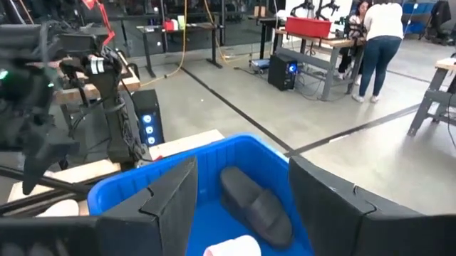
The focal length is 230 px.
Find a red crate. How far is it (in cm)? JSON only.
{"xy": [307, 26], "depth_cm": 328.8}
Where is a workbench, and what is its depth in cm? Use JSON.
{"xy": [335, 60], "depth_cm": 316.1}
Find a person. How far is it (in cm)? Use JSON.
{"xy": [377, 39], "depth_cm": 294.7}
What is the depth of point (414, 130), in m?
2.604
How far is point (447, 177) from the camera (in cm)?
202.4
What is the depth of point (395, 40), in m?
2.875
